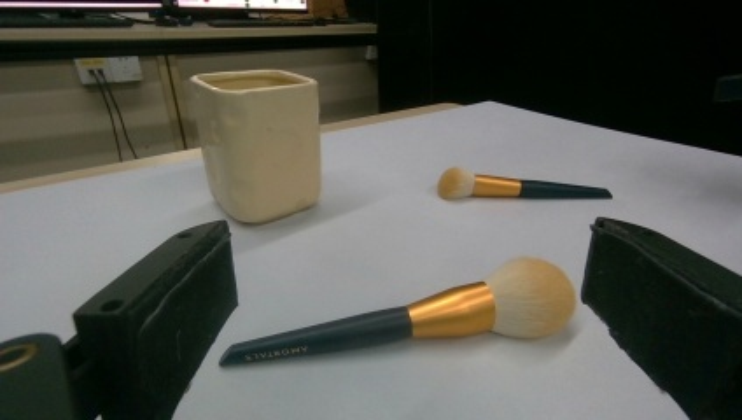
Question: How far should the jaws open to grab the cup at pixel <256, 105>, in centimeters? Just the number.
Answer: 9.3

